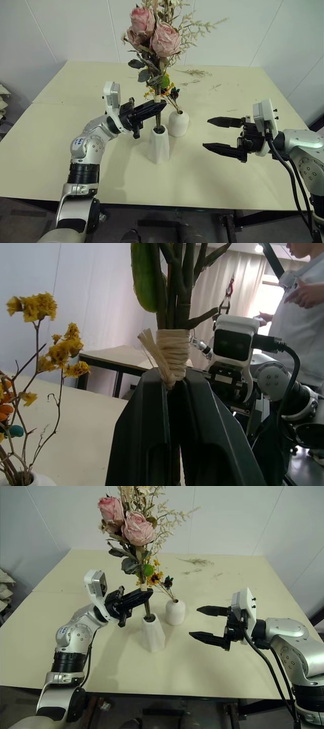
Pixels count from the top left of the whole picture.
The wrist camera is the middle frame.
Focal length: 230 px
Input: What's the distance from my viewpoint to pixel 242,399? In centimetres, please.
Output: 26.5 centimetres
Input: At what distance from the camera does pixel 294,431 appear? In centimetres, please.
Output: 35.5 centimetres
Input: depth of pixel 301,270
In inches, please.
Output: 38.8 inches
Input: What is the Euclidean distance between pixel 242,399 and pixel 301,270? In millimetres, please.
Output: 989 millimetres
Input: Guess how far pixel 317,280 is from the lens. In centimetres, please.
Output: 94.3 centimetres
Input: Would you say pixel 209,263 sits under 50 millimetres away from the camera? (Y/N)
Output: N
